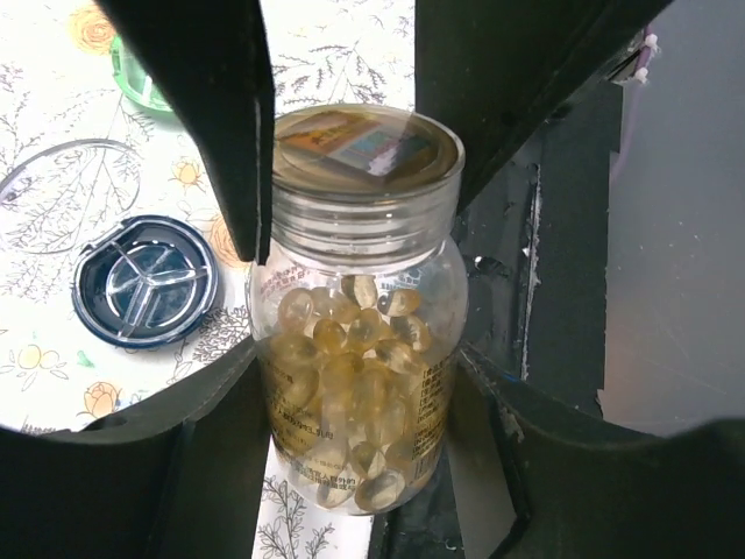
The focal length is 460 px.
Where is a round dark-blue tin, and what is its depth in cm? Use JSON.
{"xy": [146, 280], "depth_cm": 25.1}
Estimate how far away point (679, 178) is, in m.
0.34
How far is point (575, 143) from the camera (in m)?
0.34
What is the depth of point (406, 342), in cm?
9.5
